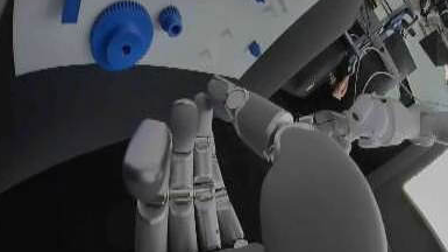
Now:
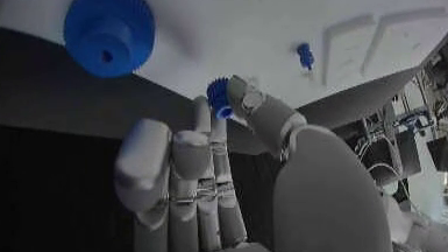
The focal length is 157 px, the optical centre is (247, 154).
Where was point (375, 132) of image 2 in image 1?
[362, 46]
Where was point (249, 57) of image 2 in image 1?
[217, 14]
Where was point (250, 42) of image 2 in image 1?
[214, 3]
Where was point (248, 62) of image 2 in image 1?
[218, 18]
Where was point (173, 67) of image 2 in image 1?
[166, 46]
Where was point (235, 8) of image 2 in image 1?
out of view
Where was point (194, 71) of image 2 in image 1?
[182, 43]
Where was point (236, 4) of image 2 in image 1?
out of view
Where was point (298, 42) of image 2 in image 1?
out of view
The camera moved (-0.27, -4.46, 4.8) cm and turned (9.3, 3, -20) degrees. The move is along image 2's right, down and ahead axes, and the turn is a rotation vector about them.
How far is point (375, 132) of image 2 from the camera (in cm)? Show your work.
Match in image 1: (362, 46)
Lens distortion: too large to triangulate
Estimated depth ≈ 107.2 cm
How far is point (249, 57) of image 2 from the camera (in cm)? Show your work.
Match in image 1: (217, 14)
Lens distortion: too large to triangulate
Estimated depth ≈ 14.0 cm
